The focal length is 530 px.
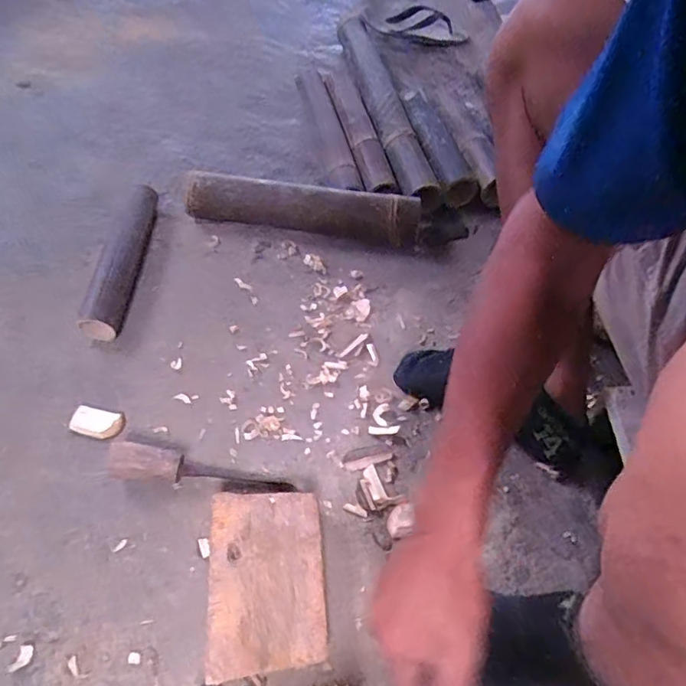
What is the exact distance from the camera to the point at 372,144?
0.949 meters

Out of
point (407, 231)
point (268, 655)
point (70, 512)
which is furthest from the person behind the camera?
point (407, 231)

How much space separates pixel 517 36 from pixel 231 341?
50.2cm

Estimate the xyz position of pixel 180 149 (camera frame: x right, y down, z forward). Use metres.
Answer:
(-0.312, -0.371, 1.012)

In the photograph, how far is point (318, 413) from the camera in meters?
0.680

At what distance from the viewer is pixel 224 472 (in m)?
0.628

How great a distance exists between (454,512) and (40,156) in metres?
0.986

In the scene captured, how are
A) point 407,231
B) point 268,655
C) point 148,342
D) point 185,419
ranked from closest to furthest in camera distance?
point 268,655
point 185,419
point 148,342
point 407,231

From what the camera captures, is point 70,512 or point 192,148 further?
point 192,148

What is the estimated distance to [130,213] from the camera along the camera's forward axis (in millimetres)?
900

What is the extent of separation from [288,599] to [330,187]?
0.617m

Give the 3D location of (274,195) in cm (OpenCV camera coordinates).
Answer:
(-11.0, -23.6, 84.4)

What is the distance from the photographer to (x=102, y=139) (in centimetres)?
100.3

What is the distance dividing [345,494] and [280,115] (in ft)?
2.624

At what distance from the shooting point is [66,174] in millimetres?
959

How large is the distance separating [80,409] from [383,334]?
413mm

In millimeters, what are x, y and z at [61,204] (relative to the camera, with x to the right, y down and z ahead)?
(-472, -233, 885)

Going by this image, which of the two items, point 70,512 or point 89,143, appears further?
point 89,143

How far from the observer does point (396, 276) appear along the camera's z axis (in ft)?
2.721

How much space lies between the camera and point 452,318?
77.1 centimetres

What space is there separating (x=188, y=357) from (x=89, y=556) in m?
0.272

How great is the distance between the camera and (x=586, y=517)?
1.960ft

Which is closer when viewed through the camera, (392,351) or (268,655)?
(268,655)
